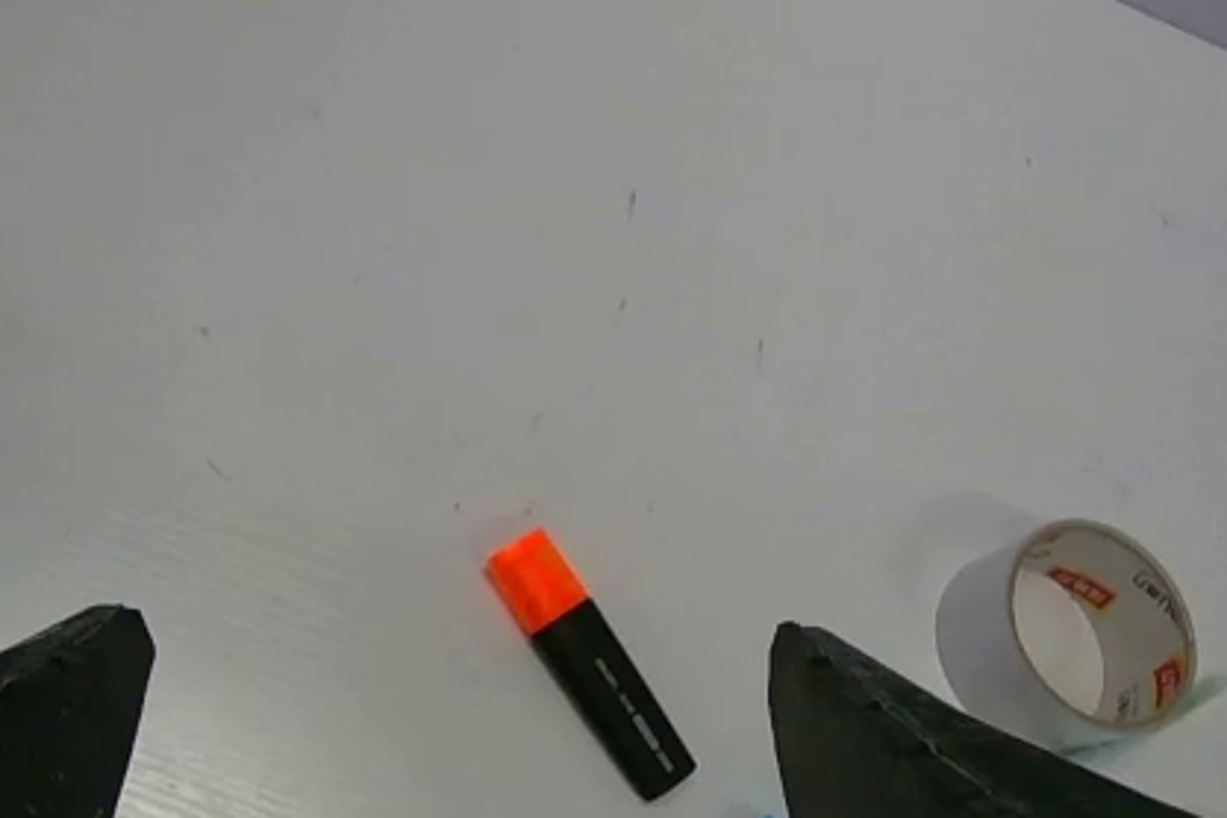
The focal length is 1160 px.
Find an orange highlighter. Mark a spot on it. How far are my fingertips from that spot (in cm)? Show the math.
Where the fingertips would meet: at (450, 643), depth ~ 14.9 cm
Orange highlighter: at (592, 666), depth ~ 41.0 cm
Ahead = object depth - fingertip depth = 41.0 - 14.9 = 26.1 cm
Right of the fingertips ~ 4.0 cm
Down from the fingertips ~ 3.7 cm
Distance = sqrt(ahead**2 + right**2 + down**2) = sqrt(26.1**2 + 4.0**2 + 3.7**2) = 26.7 cm
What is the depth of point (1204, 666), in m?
0.494
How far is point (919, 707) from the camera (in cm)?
10.9
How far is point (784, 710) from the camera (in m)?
0.141
